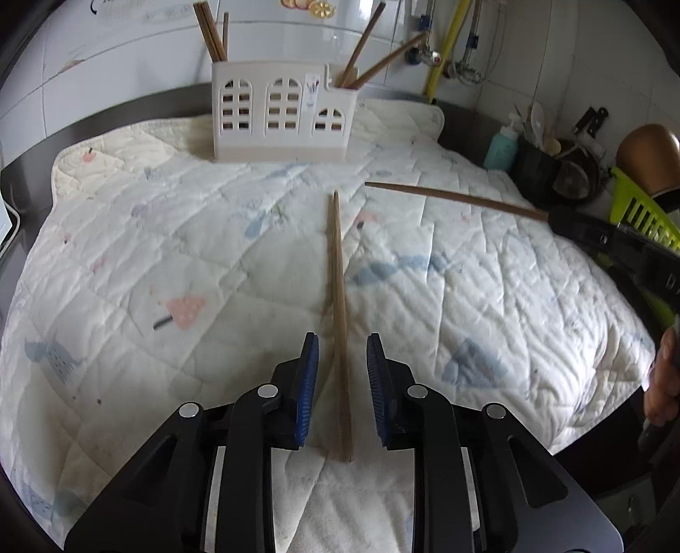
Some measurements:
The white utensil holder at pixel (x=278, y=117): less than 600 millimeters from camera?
yep
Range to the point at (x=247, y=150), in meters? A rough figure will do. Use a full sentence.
Measured from the camera, the point at (x=247, y=150) is 0.30 meters away.
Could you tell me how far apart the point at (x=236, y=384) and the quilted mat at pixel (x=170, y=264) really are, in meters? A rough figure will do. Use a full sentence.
Between the point at (x=236, y=384) and the quilted mat at pixel (x=170, y=264), the distance is 0.11 meters.
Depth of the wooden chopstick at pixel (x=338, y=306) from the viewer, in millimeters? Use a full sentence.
The wooden chopstick at pixel (x=338, y=306) is at a depth of 162 millimeters.
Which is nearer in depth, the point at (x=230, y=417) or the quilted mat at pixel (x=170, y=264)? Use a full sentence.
For the point at (x=230, y=417) versus the quilted mat at pixel (x=170, y=264), closer to the camera is the point at (x=230, y=417).
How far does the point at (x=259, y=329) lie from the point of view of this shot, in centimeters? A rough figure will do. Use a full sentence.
The range from the camera to the point at (x=259, y=329) is 14 centimeters.
